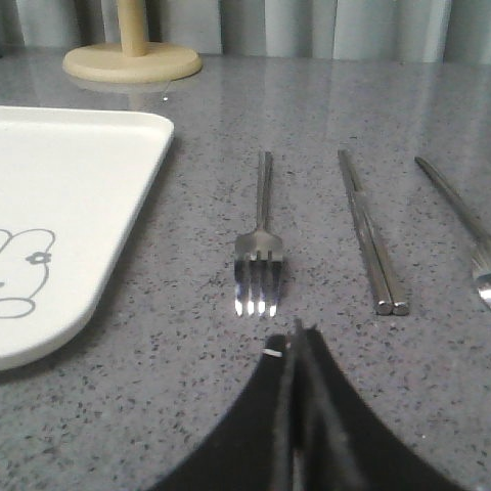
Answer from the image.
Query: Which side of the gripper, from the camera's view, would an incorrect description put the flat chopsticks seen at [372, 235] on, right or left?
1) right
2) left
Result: 2
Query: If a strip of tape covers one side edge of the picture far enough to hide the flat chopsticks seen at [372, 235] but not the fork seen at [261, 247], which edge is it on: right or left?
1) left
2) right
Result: 2
